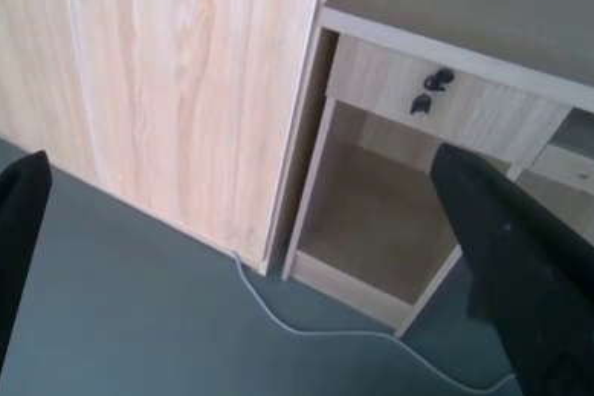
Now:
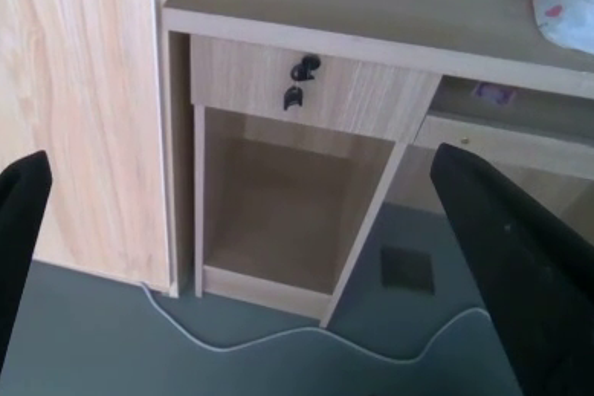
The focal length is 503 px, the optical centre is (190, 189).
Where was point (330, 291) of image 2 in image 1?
[412, 301]
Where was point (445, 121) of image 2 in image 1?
[565, 152]
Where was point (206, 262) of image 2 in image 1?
[300, 247]
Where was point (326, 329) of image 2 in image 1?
[399, 339]
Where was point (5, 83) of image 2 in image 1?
[169, 50]
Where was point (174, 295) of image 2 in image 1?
[262, 273]
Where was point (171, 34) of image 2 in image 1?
[323, 30]
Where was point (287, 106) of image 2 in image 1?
[414, 111]
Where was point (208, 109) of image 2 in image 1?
[338, 103]
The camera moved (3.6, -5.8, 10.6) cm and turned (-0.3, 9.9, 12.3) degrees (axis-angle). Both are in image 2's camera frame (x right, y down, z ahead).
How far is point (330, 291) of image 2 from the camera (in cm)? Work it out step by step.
Match in image 1: (412, 301)
Lens distortion: small
Without the rotation = (412, 301) rotated by (0.3, -9.9, -12.3) degrees = (332, 254)
Disparity in y = 254 − 291 = -37 px
Pixels from centre = 254 − 189 = 65 px
Depth = (focal length × move down − pixels from centre × move ahead) ÷ disparity = (503 × (-5.8) − 65 × 10.6) ÷ (-37) = (-2917.4 − 689) ÷ (-37) = -3606.4 ÷ (-37) = 97.5 cm
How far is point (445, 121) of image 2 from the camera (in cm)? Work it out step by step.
Match in image 1: (565, 152)
Lens distortion: small
Without the rotation = (565, 152) rotated by (0.3, -9.9, -12.3) degrees = (430, 91)
Disparity in y = 91 − 121 = -30 px
Pixels from centre = 91 − 189 = -98 px
Depth = (focal length × move down − pixels from centre × move ahead) ÷ disparity = (503 × (-5.8) − (-98) × 10.6) ÷ (-30) = (-2917.4 − (-1038.8)) ÷ (-30) = -1878.6 ÷ (-30) = 62.6 cm
